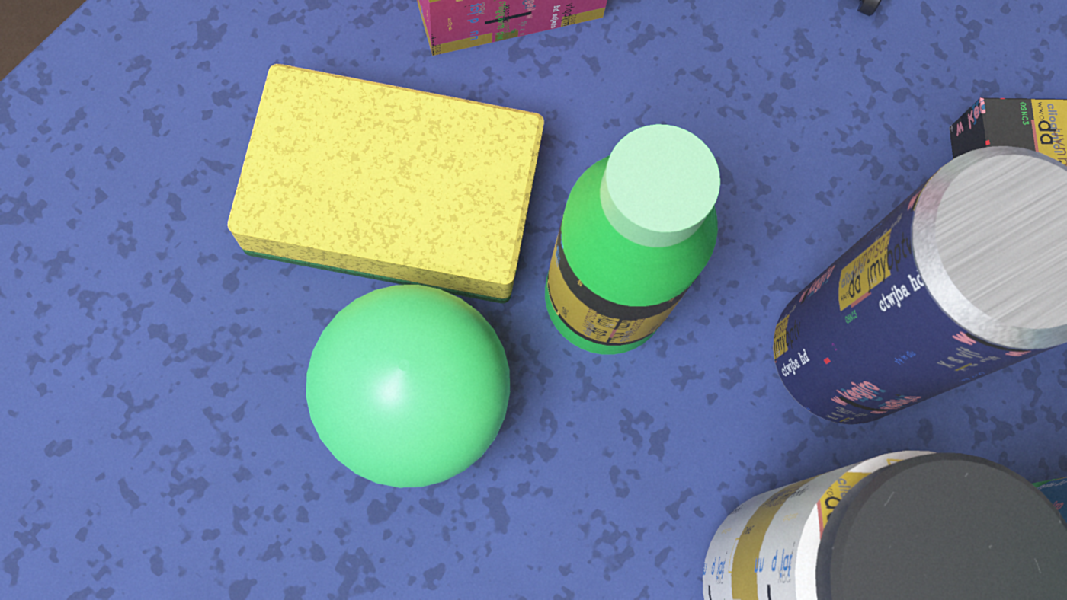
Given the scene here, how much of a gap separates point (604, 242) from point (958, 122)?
18.8 cm

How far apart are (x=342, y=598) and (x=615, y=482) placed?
0.101 metres

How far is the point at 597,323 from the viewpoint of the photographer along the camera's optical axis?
1.148ft

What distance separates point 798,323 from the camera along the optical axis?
0.360m

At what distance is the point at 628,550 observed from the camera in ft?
1.221

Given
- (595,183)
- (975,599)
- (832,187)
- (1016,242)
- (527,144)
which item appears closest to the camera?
(975,599)

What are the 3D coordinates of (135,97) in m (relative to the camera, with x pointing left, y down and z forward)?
(0.148, -0.076, 0.404)

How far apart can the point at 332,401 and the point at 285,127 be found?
0.347 ft

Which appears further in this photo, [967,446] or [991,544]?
[967,446]

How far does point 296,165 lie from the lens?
1.214 ft

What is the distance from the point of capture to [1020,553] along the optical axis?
0.248 metres

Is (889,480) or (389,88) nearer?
(889,480)

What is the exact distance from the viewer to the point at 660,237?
28.4cm

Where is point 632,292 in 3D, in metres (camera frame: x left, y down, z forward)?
(-0.029, -0.002, 0.311)

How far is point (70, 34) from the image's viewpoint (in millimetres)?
408

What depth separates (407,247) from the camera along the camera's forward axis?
14.36 inches

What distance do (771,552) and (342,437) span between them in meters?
0.129
